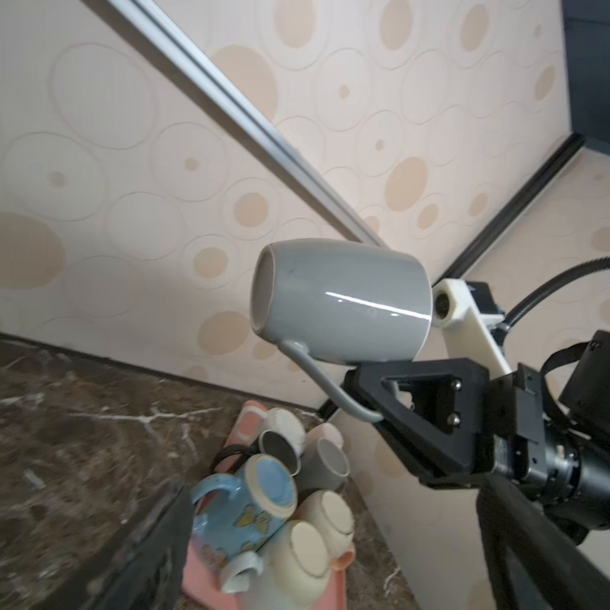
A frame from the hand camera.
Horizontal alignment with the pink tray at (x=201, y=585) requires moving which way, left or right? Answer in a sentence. In this image, the pink tray at (x=201, y=585) sits on the gripper's left.
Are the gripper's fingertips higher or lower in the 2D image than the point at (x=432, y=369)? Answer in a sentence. In the 2D image, the gripper's fingertips appear lower than the point at (x=432, y=369).
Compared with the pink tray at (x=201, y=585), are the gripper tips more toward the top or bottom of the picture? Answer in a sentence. The gripper tips are nearer the top of the picture than the pink tray at (x=201, y=585).
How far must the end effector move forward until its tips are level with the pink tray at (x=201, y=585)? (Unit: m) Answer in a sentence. Counting only the direction the gripper points, the pink tray at (x=201, y=585) is ahead of the jaw tips by 0.163 meters.
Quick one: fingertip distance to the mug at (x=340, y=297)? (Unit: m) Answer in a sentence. From the end effector fingertips to the mug at (x=340, y=297) it is 0.113 meters.
